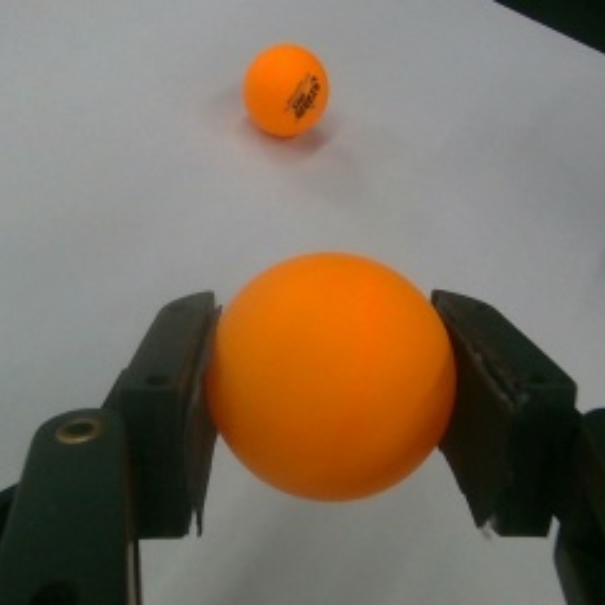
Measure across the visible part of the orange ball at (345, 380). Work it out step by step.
Real size ≈ 3.5 cm
Endpoints: (214, 350), (453, 405)
Apparent size = √((453 − 214)² + (405 − 350)²) = 245 px
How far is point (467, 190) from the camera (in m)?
0.268
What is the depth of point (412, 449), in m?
0.073
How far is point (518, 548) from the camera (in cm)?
16.9
